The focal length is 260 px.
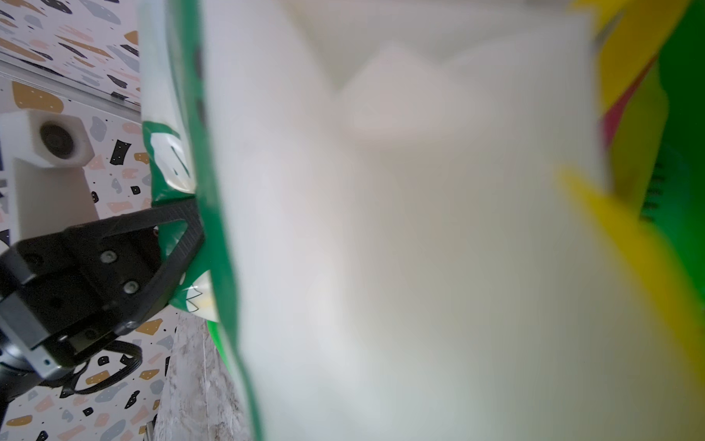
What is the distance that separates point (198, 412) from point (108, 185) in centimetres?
48.3

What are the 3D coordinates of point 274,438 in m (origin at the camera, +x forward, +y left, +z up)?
(0.059, 0.018, -0.047)

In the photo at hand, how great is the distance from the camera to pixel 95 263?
0.437 feet

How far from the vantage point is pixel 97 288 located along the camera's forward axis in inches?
5.35

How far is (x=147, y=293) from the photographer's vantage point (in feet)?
0.448

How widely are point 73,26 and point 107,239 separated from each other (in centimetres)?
34.0

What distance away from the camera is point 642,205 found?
0.127 m

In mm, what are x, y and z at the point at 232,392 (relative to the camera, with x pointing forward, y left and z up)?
(405, 189, -251)

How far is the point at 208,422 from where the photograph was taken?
44.2 cm

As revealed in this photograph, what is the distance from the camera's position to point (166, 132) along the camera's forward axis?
0.114 m

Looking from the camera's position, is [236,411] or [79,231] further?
[236,411]

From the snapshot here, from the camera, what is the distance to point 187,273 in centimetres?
14.3

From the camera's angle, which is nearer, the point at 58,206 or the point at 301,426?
the point at 301,426

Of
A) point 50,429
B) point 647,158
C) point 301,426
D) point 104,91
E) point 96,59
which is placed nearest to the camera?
point 301,426

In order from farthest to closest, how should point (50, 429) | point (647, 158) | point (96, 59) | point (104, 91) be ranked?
1. point (50, 429)
2. point (104, 91)
3. point (96, 59)
4. point (647, 158)

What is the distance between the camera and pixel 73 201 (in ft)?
0.476

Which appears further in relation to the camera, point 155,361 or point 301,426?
point 155,361

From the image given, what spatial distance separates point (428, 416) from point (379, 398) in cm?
1.2

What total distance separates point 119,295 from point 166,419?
26.76 inches

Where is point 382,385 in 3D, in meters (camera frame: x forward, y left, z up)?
(0.064, -0.007, -0.038)

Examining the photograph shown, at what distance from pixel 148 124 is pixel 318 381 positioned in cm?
13.0

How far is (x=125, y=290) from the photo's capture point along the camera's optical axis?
0.137 meters

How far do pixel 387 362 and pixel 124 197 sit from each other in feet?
2.445
